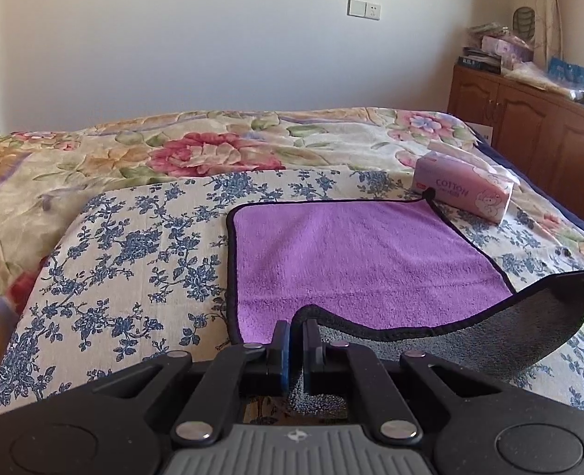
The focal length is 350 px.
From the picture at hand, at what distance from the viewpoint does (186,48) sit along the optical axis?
4.587ft

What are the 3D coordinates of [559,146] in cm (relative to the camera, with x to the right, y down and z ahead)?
(108.7, -38.3, 106.4)

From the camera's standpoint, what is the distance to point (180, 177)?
585 mm

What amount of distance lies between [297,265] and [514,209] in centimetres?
41.5

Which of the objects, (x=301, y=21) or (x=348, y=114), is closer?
(x=348, y=114)

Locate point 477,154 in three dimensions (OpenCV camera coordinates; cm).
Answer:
(50.9, -23.2, 83.9)

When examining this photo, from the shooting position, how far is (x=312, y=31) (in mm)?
1471

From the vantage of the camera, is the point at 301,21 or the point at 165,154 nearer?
the point at 165,154

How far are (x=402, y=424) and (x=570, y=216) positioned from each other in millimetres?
813

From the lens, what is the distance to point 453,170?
47.7 cm

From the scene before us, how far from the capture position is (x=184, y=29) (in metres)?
1.344

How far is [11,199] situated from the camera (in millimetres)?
456

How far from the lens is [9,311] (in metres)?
0.275

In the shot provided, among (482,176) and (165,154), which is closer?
(482,176)

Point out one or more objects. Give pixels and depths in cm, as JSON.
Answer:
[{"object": "pink tissue pack", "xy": [465, 194], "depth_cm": 47.3}, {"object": "floral quilt", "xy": [202, 150], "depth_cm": 70.7}, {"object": "purple towel", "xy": [361, 257], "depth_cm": 35.6}, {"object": "grey underside", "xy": [505, 336], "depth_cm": 20.3}, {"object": "wooden cabinet", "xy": [551, 131], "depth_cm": 109.4}]

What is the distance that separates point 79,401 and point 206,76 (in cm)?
168.5

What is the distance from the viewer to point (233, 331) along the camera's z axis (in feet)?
0.846

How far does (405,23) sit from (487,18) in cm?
59.5
